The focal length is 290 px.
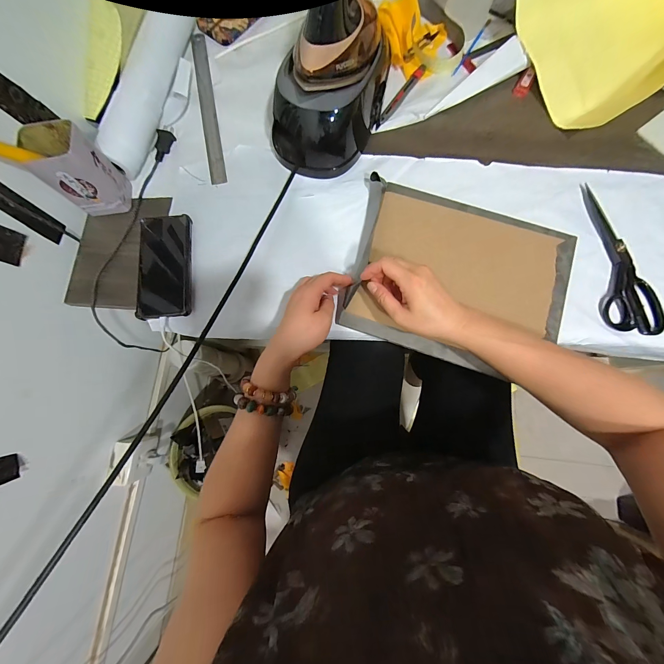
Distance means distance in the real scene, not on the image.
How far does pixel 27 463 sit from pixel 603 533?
2.279 feet

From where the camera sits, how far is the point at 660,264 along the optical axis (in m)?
0.441

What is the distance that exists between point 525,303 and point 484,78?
40.1cm

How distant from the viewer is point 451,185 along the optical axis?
18.61 inches

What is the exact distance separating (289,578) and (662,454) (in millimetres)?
336

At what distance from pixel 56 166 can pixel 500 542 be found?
0.630 m

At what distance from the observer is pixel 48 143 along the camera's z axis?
402mm

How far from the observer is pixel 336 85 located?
0.400 metres

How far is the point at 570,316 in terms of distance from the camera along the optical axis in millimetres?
462

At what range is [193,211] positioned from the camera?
474 millimetres

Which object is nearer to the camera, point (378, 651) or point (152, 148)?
point (378, 651)

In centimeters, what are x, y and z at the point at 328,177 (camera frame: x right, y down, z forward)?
(-0.5, -25.6, 48.0)

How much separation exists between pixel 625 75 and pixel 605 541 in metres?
0.739

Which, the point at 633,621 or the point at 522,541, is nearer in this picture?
the point at 633,621

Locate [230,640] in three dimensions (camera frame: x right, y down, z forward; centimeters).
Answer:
(-6.4, 19.6, 18.4)

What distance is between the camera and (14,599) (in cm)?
46.6

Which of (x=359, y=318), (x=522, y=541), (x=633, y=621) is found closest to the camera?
(x=633, y=621)

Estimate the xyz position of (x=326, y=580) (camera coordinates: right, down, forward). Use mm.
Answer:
(-4, 175, 204)

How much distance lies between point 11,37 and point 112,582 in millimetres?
977

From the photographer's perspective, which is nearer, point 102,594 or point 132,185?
point 132,185

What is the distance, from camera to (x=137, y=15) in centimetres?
46.2

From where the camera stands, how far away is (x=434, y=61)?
520mm

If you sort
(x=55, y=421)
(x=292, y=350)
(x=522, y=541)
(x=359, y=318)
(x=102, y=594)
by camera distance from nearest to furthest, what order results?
(x=522, y=541) < (x=292, y=350) < (x=359, y=318) < (x=55, y=421) < (x=102, y=594)
